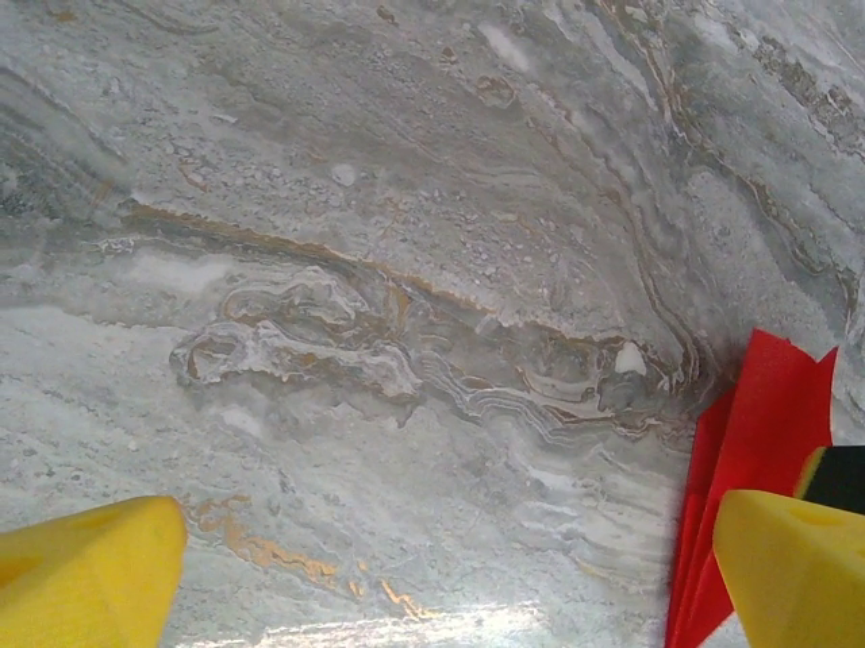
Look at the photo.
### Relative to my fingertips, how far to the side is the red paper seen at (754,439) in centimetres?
right 18.4 cm

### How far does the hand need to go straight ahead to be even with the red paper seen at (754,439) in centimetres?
18.6 cm

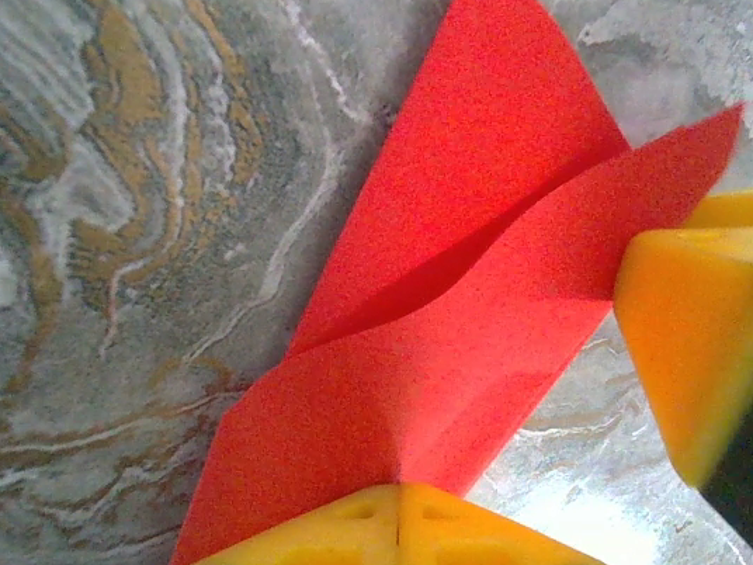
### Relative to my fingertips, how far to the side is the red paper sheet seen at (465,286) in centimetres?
right 1.0 cm

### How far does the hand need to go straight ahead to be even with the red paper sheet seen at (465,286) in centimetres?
0.5 cm

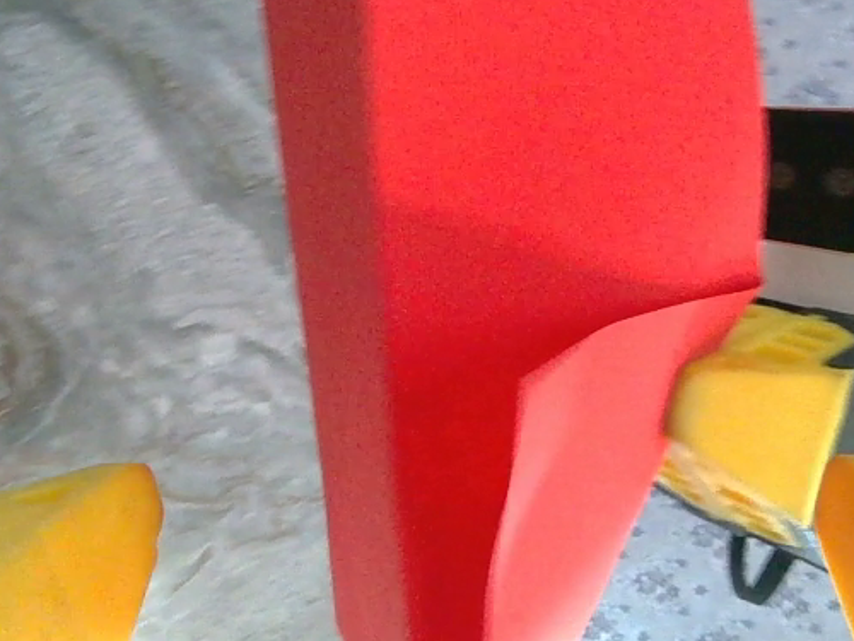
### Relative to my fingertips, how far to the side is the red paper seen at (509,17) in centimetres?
right 0.4 cm

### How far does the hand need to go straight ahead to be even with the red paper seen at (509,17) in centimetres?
4.6 cm

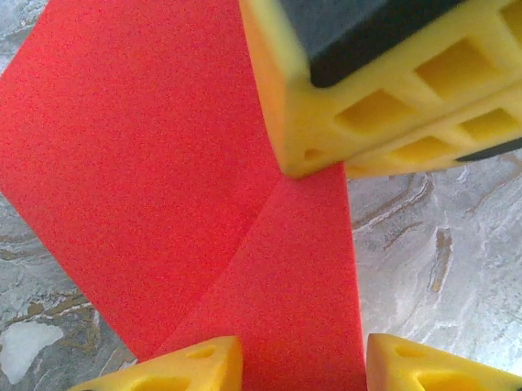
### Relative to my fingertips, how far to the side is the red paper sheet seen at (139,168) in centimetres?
left 5.6 cm

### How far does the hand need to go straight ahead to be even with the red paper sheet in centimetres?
4.9 cm

